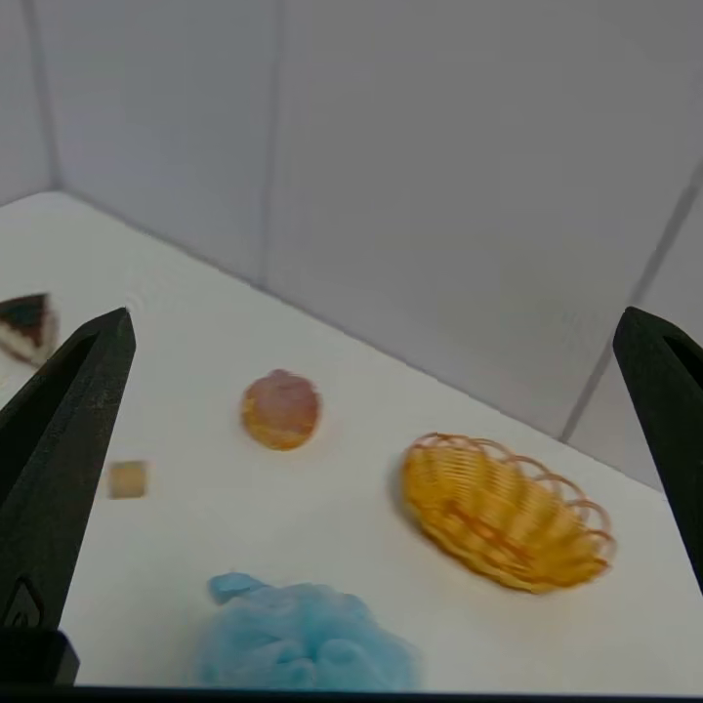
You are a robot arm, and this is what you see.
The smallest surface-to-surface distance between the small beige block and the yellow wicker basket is 22.3 centimetres.
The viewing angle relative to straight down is 51°.
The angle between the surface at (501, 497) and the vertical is 75°.
